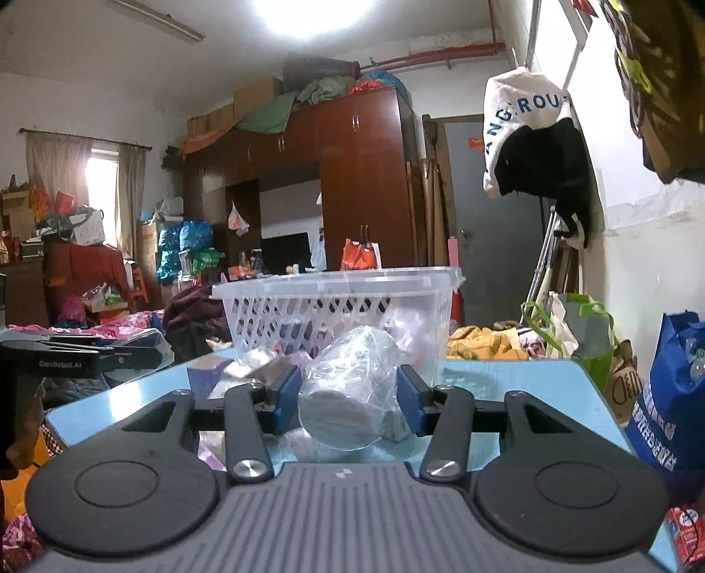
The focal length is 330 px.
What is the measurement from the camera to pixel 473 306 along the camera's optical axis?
2.675m

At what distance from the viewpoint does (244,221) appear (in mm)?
3425

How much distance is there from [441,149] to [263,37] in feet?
7.030

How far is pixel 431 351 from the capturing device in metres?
0.305

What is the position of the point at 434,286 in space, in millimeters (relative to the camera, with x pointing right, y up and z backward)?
(72, 6, -270)

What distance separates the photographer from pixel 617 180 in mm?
785

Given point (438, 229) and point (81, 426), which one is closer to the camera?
point (81, 426)

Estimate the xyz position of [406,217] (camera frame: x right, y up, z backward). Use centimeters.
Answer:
(45.1, 60.6, -252.7)

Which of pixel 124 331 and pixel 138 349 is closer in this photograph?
pixel 138 349

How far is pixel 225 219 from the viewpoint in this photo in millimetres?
3296

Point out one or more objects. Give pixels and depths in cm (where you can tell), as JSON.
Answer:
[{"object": "purple box", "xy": [207, 374], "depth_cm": 30.3}, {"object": "clear-wrapped white roll", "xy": [348, 396]}, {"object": "blue bag", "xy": [669, 396]}]

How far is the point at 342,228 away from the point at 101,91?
137.56 inches

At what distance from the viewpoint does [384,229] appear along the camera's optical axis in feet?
8.569

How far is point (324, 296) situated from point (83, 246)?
127.08 inches

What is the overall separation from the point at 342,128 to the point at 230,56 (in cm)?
166.1

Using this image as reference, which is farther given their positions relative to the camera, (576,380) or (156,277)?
(156,277)

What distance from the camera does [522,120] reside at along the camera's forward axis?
1122 mm

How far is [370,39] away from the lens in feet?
8.670
